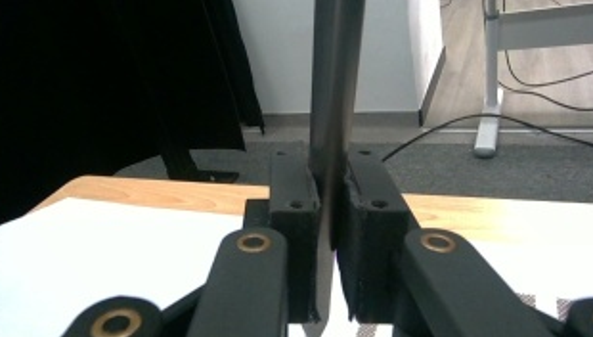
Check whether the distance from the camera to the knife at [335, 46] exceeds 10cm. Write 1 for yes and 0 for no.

0

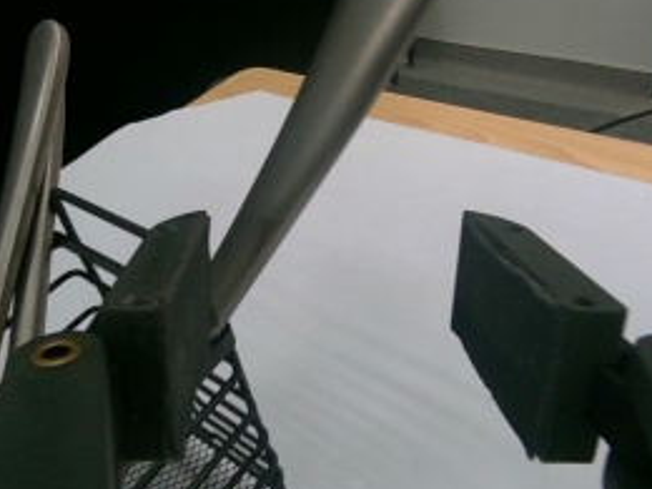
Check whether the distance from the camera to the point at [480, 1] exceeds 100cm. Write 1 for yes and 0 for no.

1

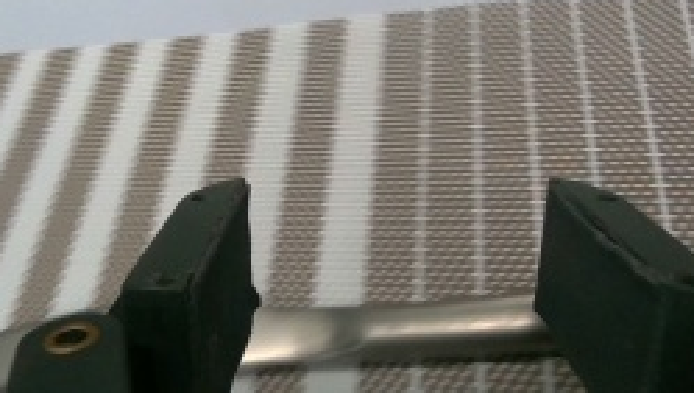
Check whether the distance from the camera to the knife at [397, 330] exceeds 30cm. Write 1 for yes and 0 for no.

0

